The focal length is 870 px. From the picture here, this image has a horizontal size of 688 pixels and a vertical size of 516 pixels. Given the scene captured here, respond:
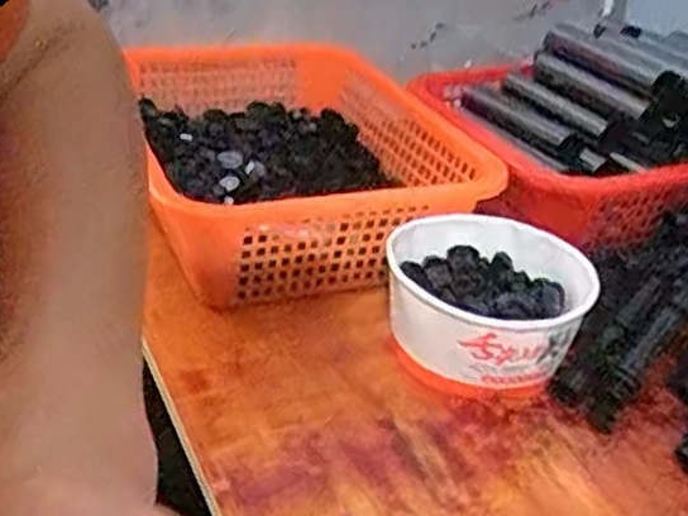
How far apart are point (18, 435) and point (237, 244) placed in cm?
32.2

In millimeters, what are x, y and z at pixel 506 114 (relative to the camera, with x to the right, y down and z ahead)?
(152, -135, 820)

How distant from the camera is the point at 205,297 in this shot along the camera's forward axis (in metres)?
0.571

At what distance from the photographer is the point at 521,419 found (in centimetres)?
51.8

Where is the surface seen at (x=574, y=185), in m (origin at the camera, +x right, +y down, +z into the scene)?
(0.155, -0.049, 0.590)

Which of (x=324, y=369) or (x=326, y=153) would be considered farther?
(x=326, y=153)

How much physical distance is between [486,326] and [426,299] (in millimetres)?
38

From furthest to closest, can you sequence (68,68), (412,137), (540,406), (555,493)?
1. (412,137)
2. (540,406)
3. (555,493)
4. (68,68)

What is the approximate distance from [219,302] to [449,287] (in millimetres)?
155

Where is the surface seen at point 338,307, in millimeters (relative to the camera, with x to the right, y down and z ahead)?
(-4, 35, 607)

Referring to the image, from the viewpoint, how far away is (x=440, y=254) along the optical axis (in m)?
0.606

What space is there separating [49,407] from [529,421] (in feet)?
1.095

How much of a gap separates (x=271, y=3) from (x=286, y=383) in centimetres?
46.1

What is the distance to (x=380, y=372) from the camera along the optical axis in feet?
1.790

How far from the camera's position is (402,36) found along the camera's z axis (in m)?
0.955

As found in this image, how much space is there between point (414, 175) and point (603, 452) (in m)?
0.294

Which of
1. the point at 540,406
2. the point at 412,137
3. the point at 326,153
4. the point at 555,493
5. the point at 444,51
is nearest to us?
the point at 555,493

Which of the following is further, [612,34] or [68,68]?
[612,34]

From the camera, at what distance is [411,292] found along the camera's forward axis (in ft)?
1.699

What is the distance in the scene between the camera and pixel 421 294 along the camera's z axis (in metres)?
0.509

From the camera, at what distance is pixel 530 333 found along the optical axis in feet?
1.629

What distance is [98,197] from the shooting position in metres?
0.333

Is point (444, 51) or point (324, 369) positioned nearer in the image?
point (324, 369)
